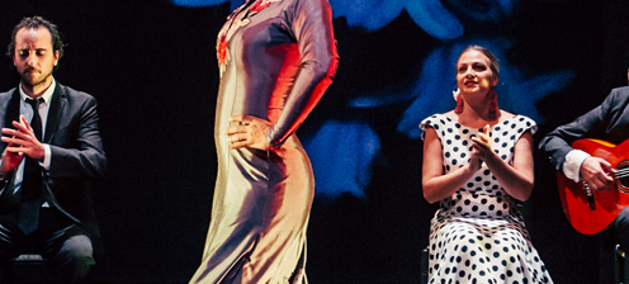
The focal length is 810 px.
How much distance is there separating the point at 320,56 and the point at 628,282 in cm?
192

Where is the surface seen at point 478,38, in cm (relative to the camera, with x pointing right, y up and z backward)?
(102, 64, -497)

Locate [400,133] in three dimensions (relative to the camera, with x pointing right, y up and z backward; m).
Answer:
(0.53, 0.05, -5.00)

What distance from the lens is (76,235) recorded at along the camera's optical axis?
3.66 meters

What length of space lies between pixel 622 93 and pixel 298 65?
1824 millimetres

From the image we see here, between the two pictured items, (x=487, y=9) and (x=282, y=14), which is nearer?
(x=282, y=14)

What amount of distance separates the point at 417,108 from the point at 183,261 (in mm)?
1724

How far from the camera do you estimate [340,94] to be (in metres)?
4.97

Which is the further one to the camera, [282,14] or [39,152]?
[39,152]

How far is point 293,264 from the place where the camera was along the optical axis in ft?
9.65

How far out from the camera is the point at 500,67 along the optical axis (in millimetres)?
4997

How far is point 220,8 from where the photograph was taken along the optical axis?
16.1 feet

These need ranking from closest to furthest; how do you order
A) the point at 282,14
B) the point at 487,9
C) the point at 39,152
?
the point at 282,14 → the point at 39,152 → the point at 487,9

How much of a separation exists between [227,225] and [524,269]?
1388 mm

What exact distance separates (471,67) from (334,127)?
1477 mm

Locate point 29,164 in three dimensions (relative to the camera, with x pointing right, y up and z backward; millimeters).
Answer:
(-1298, -99, -3691)

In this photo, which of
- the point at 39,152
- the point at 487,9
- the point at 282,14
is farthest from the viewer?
the point at 487,9

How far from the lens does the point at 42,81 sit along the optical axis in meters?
3.80

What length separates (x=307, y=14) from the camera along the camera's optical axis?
285 cm

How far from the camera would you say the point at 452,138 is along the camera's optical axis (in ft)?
12.2

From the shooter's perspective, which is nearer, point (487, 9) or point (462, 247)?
point (462, 247)

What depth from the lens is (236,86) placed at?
2.94 m

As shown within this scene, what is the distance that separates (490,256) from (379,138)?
5.31 feet
